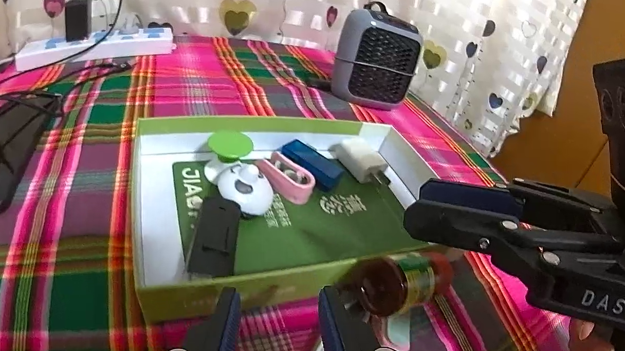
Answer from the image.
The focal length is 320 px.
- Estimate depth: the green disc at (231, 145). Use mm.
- Roughly 217 millimeters.
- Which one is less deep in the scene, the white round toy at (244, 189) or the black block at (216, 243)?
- The black block.
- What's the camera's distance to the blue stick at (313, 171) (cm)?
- Roughly 24.9 centimeters.
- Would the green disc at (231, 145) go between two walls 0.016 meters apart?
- No.
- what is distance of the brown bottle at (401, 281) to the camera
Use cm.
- Roughly 13.7 centimeters.
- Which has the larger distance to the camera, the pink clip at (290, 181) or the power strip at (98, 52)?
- The power strip.
